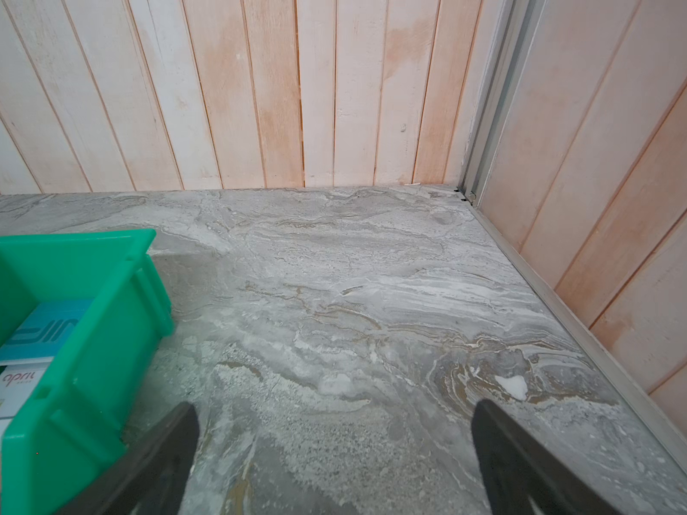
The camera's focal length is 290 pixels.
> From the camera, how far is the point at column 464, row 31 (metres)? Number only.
0.393
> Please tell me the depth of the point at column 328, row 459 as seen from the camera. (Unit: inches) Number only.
7.0
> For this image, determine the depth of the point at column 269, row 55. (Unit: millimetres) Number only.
385
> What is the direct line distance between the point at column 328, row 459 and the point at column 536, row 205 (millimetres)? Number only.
382
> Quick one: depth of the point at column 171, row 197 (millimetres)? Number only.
421
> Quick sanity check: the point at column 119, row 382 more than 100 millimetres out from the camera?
Yes
